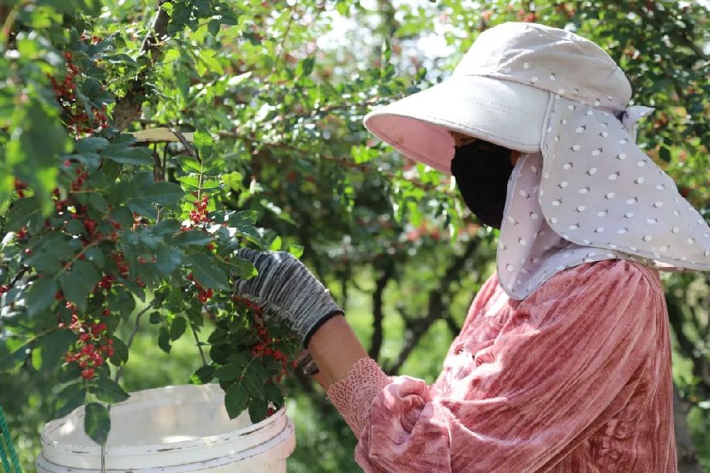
| width across the white sun hat near (557, 157) | 0.31 m |
| the white sun hat near (557, 157) range from camera | 1.52 m |
| sensor-to-hat brim distance | 1.55 m |
| camera-nearest of the bucket rim and the black face mask | the bucket rim |
| the lace sleeve cuff distance to camera | 1.53 m |
